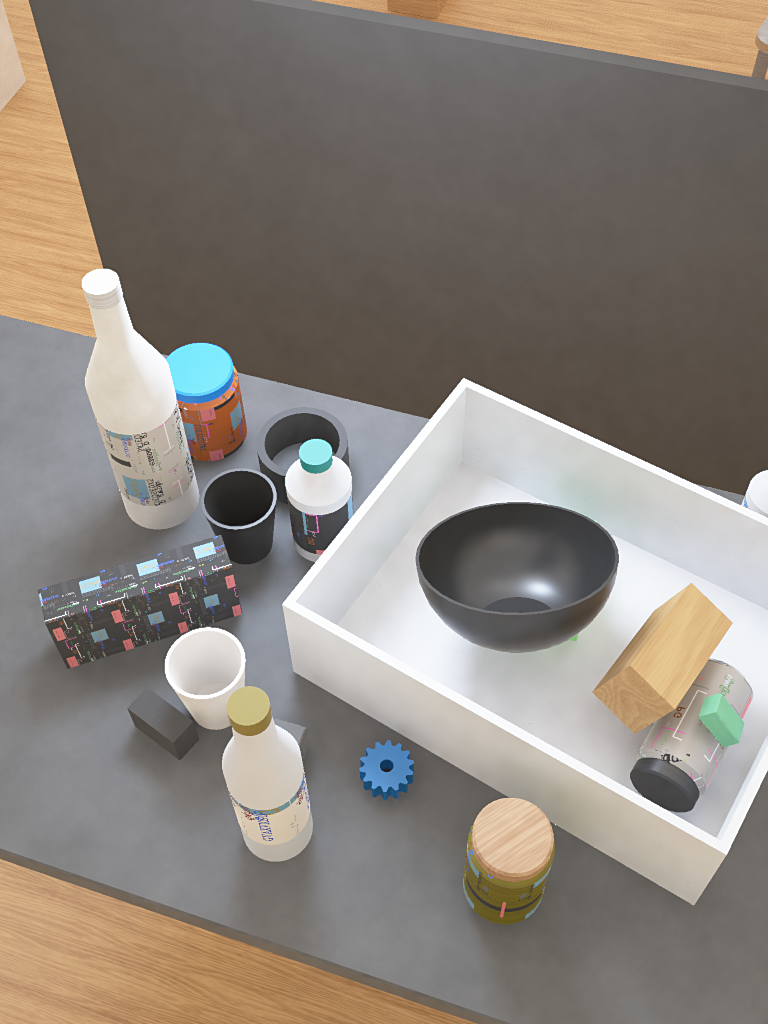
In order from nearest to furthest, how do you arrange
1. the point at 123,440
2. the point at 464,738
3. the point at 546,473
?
the point at 464,738
the point at 123,440
the point at 546,473

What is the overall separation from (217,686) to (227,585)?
0.304ft

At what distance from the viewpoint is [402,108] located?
139.4 cm

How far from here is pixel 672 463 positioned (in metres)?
1.74

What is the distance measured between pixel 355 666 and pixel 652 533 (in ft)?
1.08

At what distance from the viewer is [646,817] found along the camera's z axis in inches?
35.14

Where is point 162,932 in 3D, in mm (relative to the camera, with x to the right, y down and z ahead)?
(-339, 643, 1801)

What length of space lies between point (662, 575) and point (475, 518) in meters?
0.20

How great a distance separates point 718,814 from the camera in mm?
1001

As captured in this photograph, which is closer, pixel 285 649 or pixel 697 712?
pixel 697 712

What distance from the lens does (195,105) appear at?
4.894 feet

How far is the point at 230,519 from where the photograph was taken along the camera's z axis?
117.0 centimetres

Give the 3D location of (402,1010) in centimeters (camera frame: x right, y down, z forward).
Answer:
(2.7, 73.2, 173.1)

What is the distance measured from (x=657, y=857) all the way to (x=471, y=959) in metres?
0.17

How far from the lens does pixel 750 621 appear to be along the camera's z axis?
3.641ft

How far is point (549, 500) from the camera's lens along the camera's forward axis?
1188 mm

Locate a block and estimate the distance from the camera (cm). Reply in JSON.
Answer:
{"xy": [163, 723], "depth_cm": 102.0}

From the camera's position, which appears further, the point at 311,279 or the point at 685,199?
the point at 311,279
